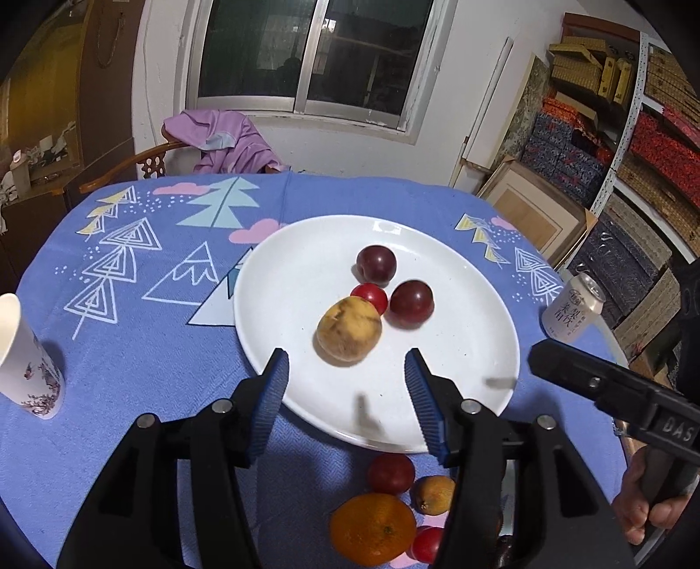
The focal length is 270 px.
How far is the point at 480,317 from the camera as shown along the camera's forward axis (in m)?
0.258

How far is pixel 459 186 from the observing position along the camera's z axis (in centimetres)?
137.9

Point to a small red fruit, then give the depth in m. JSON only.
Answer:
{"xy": [370, 297], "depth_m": 0.215}

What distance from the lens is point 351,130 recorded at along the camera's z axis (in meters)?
1.110

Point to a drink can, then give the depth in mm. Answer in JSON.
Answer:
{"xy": [572, 310], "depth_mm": 244}

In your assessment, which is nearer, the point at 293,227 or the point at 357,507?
the point at 357,507

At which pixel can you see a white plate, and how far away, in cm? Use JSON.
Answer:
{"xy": [306, 263], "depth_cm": 26.5}

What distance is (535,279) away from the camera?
373mm

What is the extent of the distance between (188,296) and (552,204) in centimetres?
136.5

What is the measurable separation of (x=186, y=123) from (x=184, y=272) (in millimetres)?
822

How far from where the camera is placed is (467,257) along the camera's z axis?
36.6 cm

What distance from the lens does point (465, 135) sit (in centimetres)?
116.0

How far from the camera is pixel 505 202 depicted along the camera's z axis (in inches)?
46.14

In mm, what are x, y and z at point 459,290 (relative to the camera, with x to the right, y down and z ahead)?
(128, 2, 285)

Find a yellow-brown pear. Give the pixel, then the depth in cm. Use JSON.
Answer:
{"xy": [349, 330], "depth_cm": 18.2}

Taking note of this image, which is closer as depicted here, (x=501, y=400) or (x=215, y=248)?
(x=501, y=400)

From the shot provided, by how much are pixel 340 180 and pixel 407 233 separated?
19.5cm

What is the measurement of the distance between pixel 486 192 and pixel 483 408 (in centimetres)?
153.3

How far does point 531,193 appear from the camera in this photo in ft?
3.394

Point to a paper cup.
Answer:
(26, 359)

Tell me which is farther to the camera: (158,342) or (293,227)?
(293,227)

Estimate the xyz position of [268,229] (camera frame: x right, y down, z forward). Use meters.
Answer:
(-0.091, -0.070, 0.305)
